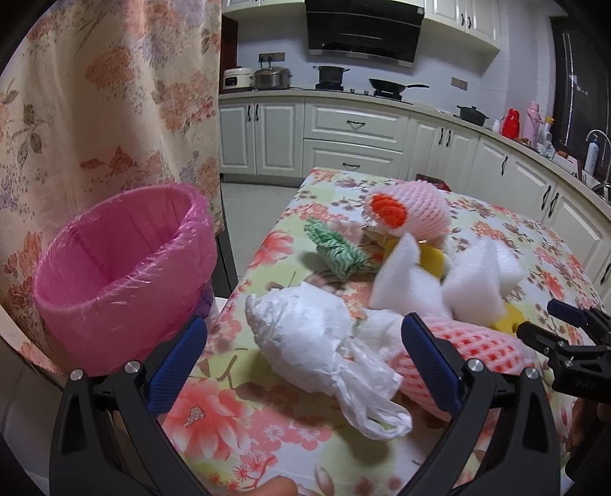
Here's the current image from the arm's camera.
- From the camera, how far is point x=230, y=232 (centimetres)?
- About 136.5 centimetres.
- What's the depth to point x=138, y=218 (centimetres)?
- About 29.6 centimetres.
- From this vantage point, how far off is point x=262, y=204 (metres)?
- About 1.628 metres.
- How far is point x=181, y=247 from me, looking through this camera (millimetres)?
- About 176 millimetres.
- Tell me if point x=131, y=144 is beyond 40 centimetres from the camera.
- No.
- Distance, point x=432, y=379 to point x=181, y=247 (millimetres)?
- About 192 millimetres.
